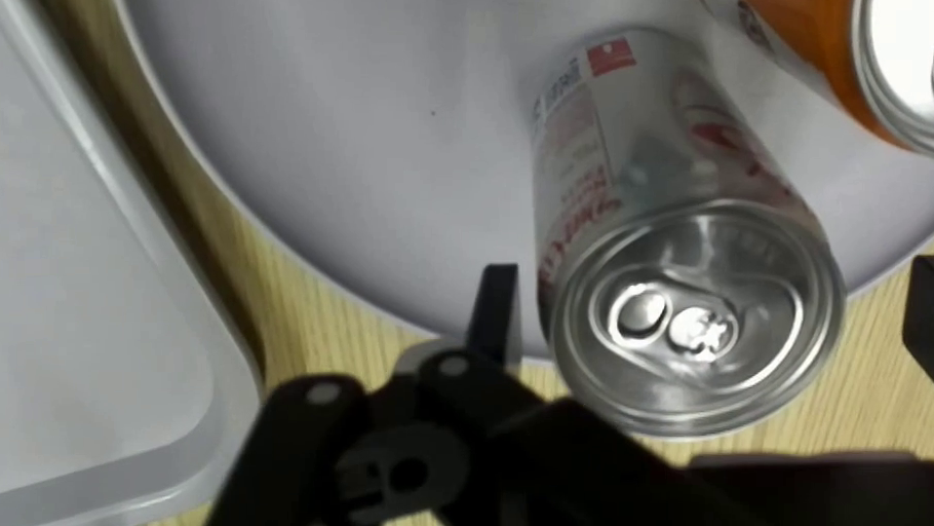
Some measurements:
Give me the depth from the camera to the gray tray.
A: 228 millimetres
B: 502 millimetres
A: 228 millimetres
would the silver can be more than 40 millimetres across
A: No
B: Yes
B: Yes
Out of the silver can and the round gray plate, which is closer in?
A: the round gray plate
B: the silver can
B: the silver can
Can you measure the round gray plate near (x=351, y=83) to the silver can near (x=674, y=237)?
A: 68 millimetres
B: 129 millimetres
B: 129 millimetres
